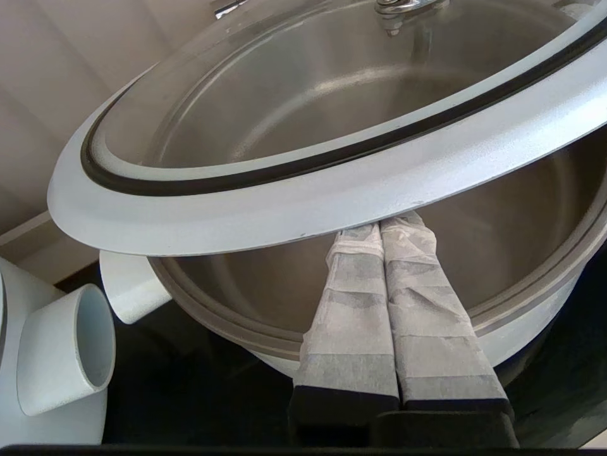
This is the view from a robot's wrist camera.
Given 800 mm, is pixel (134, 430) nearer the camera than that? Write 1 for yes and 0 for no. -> 1
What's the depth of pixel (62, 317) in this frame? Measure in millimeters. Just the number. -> 281
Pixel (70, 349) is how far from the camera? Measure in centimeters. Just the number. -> 26.6
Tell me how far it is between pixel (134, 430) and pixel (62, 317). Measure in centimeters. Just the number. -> 10.9
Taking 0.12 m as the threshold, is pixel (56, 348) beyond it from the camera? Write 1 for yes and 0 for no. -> 1
